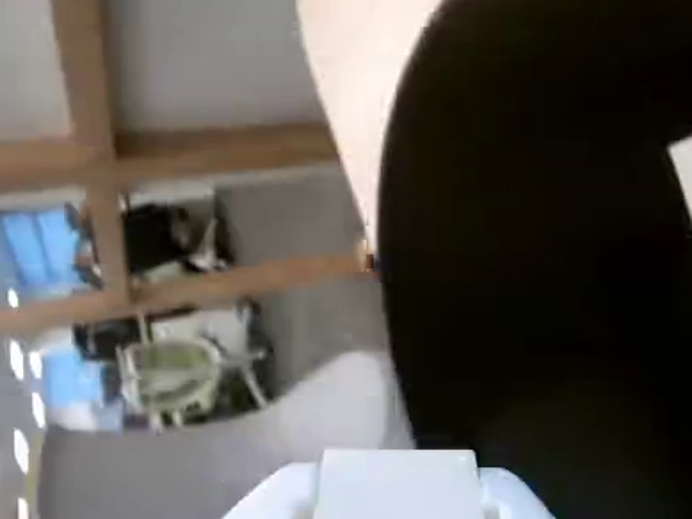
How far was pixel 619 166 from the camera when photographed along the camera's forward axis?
0.563 ft

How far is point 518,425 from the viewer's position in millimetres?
186

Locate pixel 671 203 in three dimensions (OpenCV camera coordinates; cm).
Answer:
(8.7, -1.5, 17.1)

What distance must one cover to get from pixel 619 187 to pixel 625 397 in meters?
0.060

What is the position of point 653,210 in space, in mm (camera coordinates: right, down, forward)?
(84, -13, 175)

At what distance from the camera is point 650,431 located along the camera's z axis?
0.580ft

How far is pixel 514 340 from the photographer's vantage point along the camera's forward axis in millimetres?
189

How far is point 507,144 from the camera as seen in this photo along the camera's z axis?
0.548 feet

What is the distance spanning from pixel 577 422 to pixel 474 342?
3.7cm

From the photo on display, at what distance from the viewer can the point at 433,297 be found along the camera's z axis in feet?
0.608

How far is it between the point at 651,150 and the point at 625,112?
0.052 ft

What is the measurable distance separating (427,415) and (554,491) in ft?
0.131

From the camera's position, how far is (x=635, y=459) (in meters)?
0.176

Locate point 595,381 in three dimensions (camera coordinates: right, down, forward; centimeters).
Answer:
(7.3, 3.6, 18.6)

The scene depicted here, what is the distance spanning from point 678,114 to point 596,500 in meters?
0.105

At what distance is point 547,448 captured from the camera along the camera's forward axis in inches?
7.18

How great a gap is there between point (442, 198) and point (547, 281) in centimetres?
4.3

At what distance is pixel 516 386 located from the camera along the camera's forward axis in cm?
18.8
